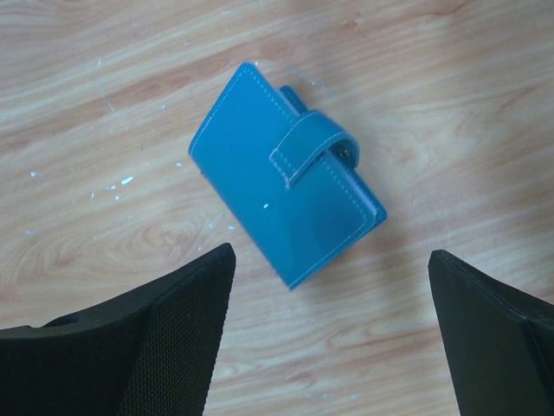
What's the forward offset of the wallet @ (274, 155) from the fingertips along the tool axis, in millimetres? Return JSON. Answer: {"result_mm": 61}
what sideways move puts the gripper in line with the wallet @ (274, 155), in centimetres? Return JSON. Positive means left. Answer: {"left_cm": 3.0}
